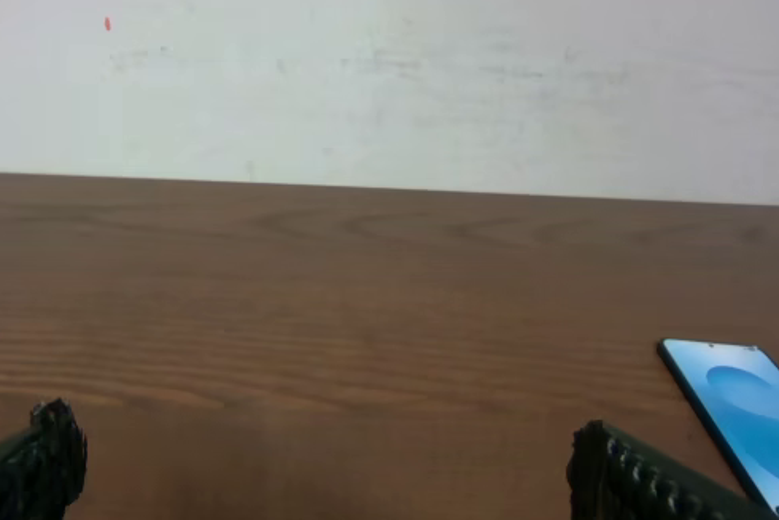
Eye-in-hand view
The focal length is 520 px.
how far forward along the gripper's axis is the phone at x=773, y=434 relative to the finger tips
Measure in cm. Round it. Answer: 16 cm
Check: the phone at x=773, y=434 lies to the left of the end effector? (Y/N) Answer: N
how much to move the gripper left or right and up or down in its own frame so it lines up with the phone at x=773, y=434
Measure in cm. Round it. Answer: right: 27 cm / down: 15 cm
